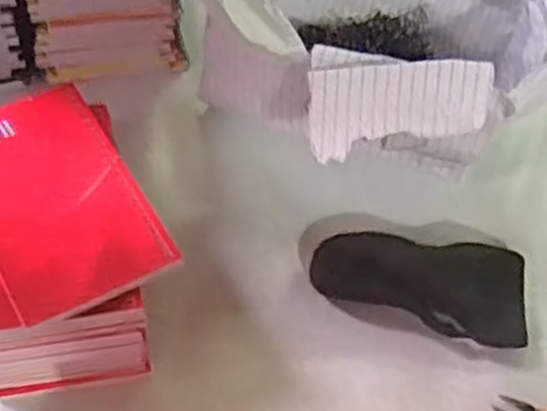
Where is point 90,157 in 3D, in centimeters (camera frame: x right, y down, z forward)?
(-9.5, -2.5, 39.4)

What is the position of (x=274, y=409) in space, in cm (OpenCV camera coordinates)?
(0.0, 10.6, 39.6)

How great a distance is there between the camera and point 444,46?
524mm

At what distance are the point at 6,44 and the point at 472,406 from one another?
35.1 centimetres

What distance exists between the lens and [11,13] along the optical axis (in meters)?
0.46

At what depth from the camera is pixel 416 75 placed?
1.281 ft

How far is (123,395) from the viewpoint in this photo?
0.39 meters

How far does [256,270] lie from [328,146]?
0.09 meters

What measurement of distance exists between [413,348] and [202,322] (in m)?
0.12

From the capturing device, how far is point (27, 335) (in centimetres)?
34.0

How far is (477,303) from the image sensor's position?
1.412 ft

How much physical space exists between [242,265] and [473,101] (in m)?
0.15

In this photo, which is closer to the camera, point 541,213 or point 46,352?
point 46,352

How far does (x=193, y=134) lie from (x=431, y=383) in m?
0.21

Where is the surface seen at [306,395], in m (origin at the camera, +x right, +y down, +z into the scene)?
(0.018, 0.100, 0.401)

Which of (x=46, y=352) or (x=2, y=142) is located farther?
(x=2, y=142)

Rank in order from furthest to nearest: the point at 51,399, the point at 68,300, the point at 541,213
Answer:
the point at 541,213
the point at 51,399
the point at 68,300

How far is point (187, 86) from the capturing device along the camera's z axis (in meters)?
0.51

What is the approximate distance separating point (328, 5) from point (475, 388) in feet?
0.92

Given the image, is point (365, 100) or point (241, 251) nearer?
point (365, 100)

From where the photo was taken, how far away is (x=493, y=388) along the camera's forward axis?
0.41m

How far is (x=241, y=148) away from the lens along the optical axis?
492 mm

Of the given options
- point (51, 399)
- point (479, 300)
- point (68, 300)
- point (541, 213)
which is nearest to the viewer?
point (68, 300)
